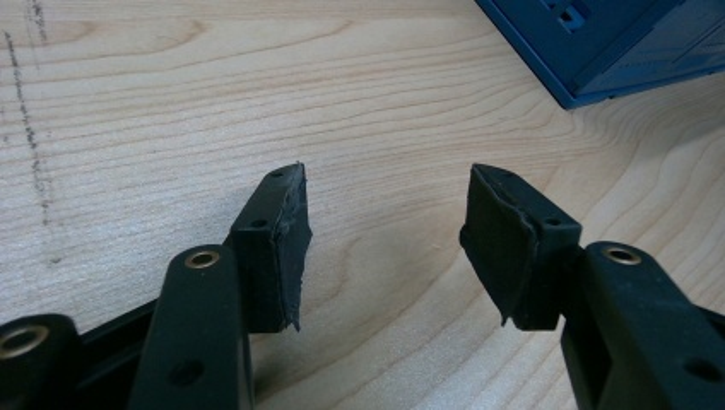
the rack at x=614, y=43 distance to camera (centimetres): 16.8
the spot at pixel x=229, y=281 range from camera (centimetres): 6.2
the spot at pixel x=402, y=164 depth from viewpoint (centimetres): 13.5
